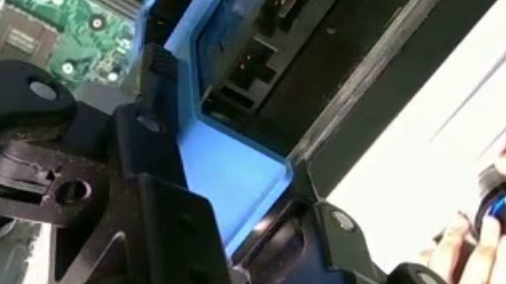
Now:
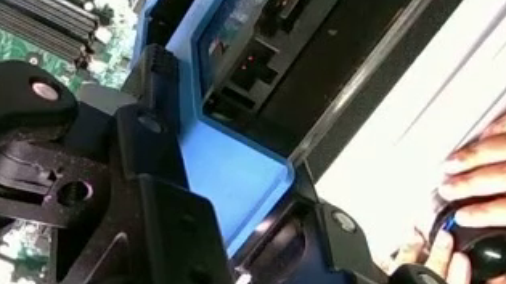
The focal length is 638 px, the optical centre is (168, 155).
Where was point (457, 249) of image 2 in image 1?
[505, 232]
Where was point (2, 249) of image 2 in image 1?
hidden
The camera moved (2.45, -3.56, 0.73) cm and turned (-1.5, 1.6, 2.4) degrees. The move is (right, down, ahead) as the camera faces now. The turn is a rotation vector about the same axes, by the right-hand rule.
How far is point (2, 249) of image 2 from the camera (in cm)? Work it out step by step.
Same point in image 1: hidden, so can't triangulate
Depth ≈ 49.0 cm
